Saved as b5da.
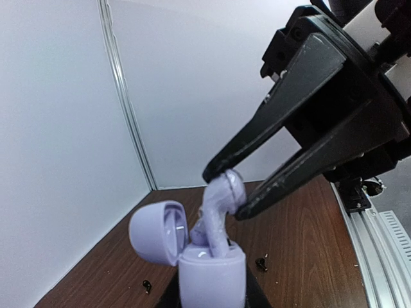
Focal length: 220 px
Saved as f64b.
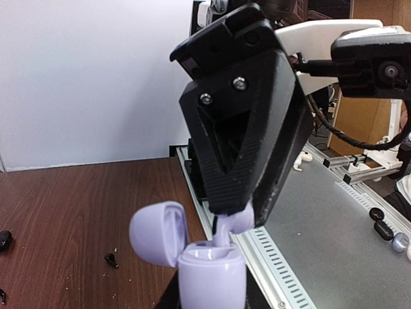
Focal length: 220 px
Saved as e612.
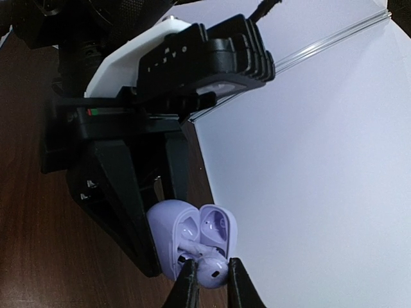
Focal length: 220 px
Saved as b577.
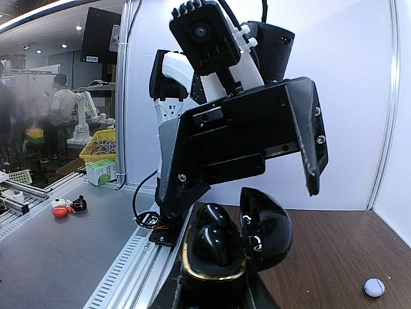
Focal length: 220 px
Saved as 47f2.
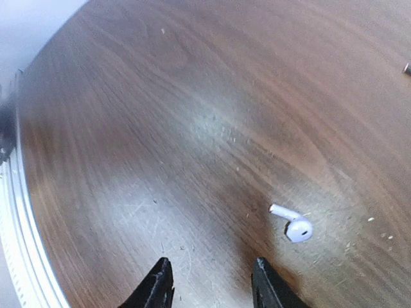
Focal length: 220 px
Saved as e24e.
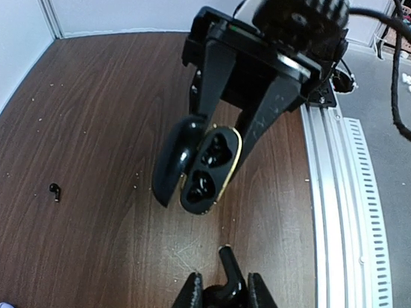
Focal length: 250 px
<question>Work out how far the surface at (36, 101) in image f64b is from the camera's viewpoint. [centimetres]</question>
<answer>54.1</answer>
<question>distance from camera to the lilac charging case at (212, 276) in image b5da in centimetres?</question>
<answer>5.7</answer>
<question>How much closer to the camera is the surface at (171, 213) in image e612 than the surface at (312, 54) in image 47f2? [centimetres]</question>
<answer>6.3</answer>
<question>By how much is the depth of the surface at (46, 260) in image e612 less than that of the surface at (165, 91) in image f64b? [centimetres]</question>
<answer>43.8</answer>
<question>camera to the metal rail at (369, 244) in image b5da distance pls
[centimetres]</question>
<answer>33.1</answer>
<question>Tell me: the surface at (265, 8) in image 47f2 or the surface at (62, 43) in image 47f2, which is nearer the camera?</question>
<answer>surface at (265, 8) in image 47f2</answer>
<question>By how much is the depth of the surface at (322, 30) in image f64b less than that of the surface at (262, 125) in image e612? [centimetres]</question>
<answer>64.2</answer>
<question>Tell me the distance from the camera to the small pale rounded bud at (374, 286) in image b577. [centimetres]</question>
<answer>31.3</answer>
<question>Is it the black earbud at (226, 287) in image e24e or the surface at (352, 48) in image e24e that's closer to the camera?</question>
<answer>black earbud at (226, 287) in image e24e</answer>
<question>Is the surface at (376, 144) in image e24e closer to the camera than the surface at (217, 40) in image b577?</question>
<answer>No</answer>
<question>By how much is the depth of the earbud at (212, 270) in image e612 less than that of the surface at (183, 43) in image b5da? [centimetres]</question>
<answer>63.4</answer>
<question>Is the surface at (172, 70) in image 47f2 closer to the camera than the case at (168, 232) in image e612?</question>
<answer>No</answer>
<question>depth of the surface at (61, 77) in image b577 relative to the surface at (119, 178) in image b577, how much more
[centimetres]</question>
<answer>203.3</answer>
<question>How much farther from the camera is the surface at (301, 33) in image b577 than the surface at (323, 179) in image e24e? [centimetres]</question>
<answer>23.5</answer>
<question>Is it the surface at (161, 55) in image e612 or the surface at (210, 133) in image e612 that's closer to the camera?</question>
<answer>surface at (161, 55) in image e612</answer>
